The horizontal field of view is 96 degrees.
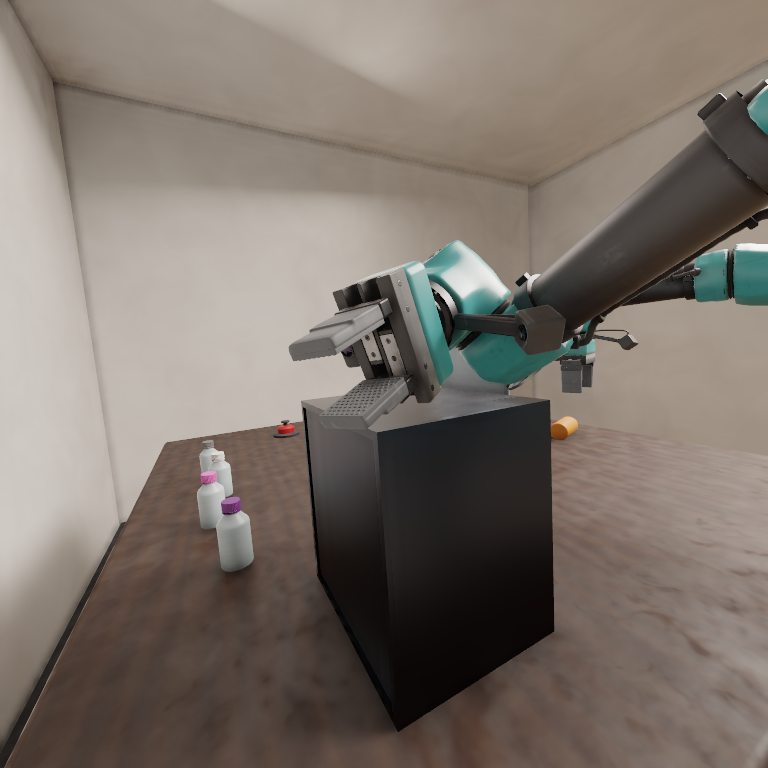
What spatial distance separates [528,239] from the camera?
3646mm

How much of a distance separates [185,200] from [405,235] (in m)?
1.646

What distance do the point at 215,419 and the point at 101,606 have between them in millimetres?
2059

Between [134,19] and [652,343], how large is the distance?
3779mm

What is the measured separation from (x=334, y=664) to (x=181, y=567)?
0.330m

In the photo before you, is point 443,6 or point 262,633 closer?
point 262,633

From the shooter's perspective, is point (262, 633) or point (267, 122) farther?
point (267, 122)

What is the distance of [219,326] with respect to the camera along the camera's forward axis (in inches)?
92.74

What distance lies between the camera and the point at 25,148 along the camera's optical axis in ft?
4.846

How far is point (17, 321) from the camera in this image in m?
1.248

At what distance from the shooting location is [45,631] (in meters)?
1.191

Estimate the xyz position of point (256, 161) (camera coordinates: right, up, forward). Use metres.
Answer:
(-0.886, 1.547, 2.400)

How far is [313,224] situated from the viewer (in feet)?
8.549

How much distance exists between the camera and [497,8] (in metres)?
1.658

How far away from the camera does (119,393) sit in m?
2.125

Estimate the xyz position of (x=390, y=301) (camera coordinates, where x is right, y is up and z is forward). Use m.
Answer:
(0.004, 0.054, 0.228)

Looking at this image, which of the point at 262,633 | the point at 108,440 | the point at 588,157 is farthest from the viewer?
the point at 588,157

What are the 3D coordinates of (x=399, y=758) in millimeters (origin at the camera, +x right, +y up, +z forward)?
(12, -297, 274)

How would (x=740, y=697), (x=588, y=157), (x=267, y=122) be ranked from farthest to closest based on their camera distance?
(x=588, y=157), (x=267, y=122), (x=740, y=697)

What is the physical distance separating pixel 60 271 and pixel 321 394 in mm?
1627

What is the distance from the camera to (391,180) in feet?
9.448

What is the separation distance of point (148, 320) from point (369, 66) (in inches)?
78.17

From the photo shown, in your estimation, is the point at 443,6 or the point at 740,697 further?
the point at 443,6
